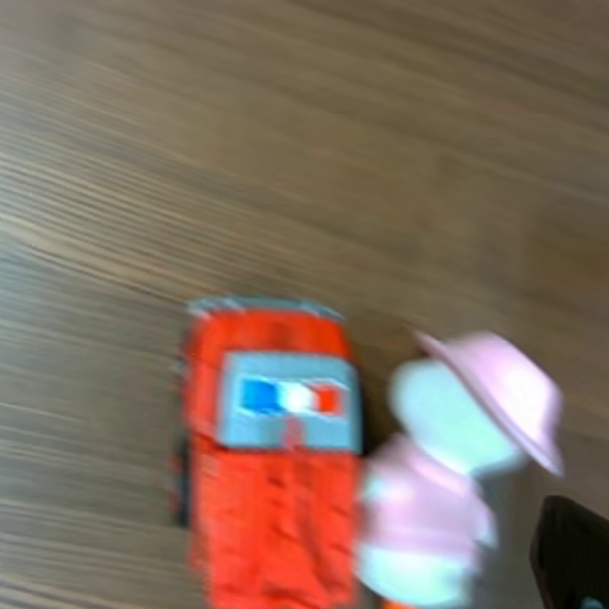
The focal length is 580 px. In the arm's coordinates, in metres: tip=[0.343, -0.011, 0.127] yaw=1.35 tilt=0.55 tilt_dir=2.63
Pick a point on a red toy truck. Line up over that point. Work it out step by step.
Red toy truck: pixel (272, 411)
Where the gripper would land: (213, 452)
Gap right in the picture ≈ 0.016 m
Gap up in the picture ≈ 0.012 m
Picture right, in the arm's axes = (cos(yaw), sin(yaw)) = (cos(1.35), sin(1.35)) = (0.219, 0.976)
Picture up, in the arm's axes = (-sin(yaw), cos(yaw)) = (-0.976, 0.219)
Move = gap right × picture right + gap up × picture up = 0.016 × (0.219, 0.976) + 0.012 × (-0.976, 0.219) = (-0.008, 0.018) m
New position = tip + move = (0.343, -0.011) + (-0.008, 0.018) = (0.335, 0.007) m
Length of the move = √((-0.008)² + 0.018²) = 0.01970 m
Lined up before moving (within 0.02 m)? 0.01970 < 0.02, so yes
